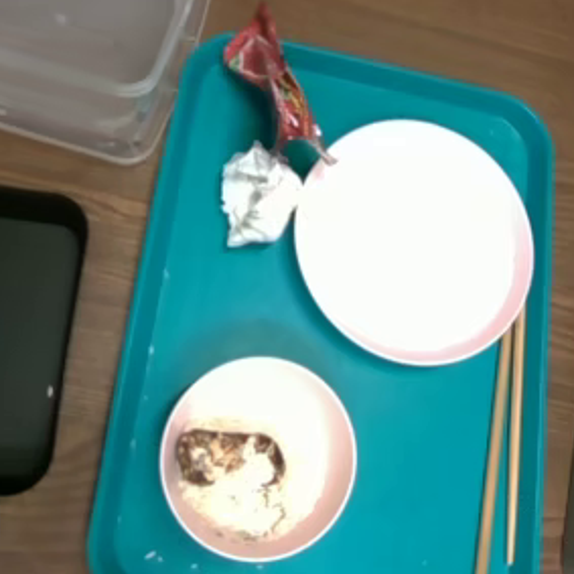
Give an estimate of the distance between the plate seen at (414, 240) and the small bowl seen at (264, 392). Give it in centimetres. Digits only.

16.4

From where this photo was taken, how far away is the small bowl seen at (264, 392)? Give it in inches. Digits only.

17.4

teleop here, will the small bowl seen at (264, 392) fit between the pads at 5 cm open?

no

